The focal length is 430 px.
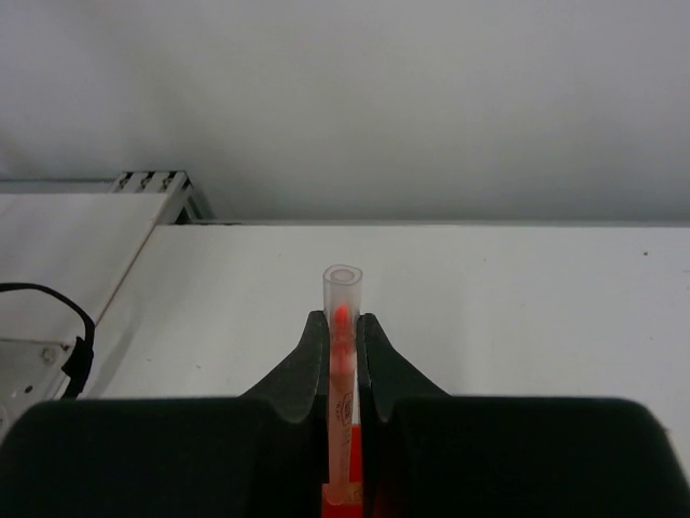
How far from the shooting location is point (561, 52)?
37.3cm

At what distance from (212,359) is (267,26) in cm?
30.3

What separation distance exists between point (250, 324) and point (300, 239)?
10.2cm

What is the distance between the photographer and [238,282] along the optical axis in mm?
393

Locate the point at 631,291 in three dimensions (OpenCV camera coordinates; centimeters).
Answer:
(22.4, 2.2, 33.8)

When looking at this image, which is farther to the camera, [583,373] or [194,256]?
[194,256]

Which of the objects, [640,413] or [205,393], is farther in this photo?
[205,393]

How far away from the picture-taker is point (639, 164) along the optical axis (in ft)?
1.447

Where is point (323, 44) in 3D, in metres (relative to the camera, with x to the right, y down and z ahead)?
(-0.027, -0.206, 0.395)

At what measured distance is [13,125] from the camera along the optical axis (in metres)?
0.517

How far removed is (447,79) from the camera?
1.326 feet

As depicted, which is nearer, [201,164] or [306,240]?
[306,240]

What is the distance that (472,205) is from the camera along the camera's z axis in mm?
508

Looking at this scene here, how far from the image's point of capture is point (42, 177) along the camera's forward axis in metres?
0.578

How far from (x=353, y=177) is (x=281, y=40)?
0.166 m

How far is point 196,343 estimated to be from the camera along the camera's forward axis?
355 millimetres

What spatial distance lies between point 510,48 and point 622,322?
0.828ft

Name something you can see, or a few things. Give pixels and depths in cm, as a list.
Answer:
- thin pink stick (343, 289): 13.5 cm
